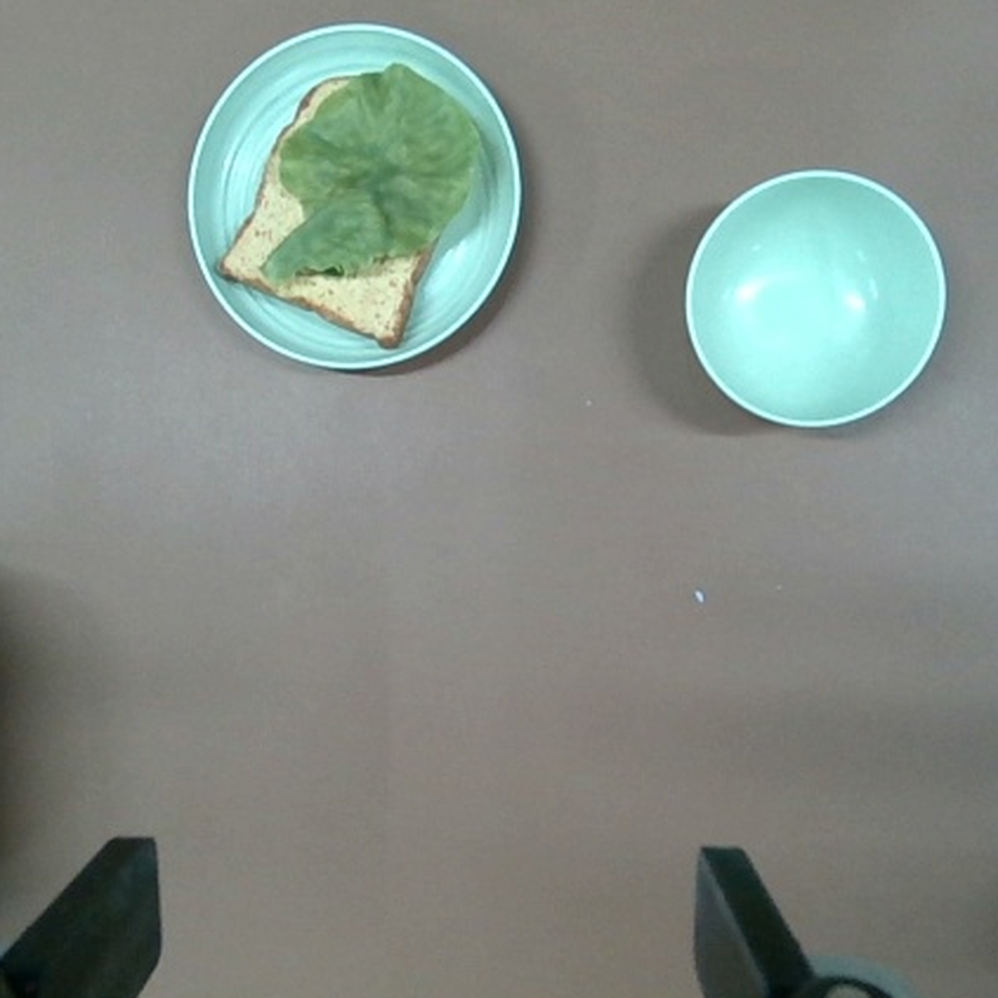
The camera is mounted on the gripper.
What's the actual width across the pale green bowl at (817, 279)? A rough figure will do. roughly 13 cm
